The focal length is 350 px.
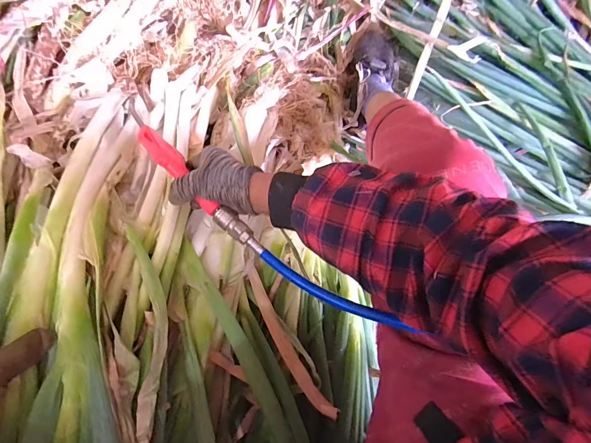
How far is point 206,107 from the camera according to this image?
1.783 ft

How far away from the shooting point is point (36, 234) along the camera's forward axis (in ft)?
1.219

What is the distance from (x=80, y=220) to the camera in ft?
1.266

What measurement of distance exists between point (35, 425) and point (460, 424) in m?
0.400

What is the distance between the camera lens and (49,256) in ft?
1.197

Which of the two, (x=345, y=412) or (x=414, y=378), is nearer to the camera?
(x=414, y=378)

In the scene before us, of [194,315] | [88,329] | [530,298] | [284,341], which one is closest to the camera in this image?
[530,298]

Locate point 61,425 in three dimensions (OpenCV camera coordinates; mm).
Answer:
(-213, 186, 307)

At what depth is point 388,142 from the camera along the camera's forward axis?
0.478m

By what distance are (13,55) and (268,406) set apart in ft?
1.937

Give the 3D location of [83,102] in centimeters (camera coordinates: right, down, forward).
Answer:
(-28.4, -15.9, 45.6)

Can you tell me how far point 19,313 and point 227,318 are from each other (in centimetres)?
22.5

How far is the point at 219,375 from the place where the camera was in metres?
0.481

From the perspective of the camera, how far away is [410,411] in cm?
38.1

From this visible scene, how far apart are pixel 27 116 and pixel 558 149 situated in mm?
894

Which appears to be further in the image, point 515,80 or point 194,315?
point 515,80

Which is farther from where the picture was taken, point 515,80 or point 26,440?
point 515,80

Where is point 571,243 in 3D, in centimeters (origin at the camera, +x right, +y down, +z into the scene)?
(17.3, 1.4, 22.1)

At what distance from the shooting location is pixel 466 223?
0.277 meters

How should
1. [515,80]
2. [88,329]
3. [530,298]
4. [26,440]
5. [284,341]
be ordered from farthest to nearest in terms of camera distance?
1. [515,80]
2. [284,341]
3. [88,329]
4. [26,440]
5. [530,298]

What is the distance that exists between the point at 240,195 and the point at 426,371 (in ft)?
0.890

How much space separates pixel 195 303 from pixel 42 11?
43.7 centimetres

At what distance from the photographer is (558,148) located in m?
0.685
